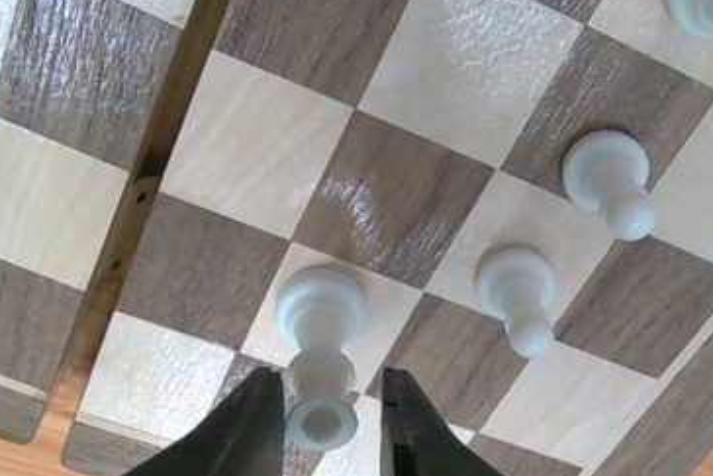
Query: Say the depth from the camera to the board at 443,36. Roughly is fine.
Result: I'd say 15 cm.
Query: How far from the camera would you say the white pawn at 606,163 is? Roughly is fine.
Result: Approximately 15 cm.
